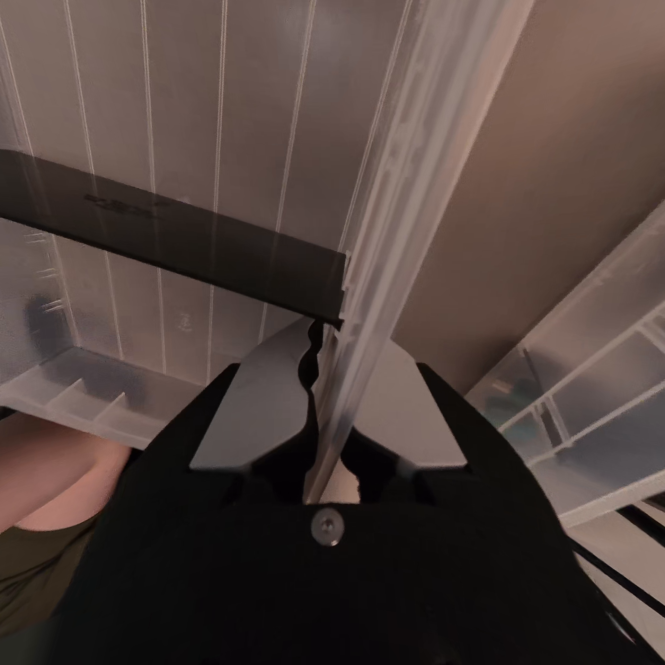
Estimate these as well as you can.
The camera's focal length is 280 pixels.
Using depth, how far is the point at (544,101) from the point at (256,483)?

About 165 millimetres apart.

Using depth, how far is the point at (185,179) from the point at (11,512)?

About 316 millimetres apart.

Using depth, how far is the point at (176,454) from the point at (656,571)?

About 365 millimetres apart.

Depth of the point at (656,571) from the viewer?

Roughly 219 millimetres.

the depth at the point at (191,52)?

It's about 126 millimetres away.

depth from camera for the point at (185,179)

Close to 152 millimetres.

Give the range difference of the point at (11,512) relative to the point at (256,483).

176 millimetres, approximately.

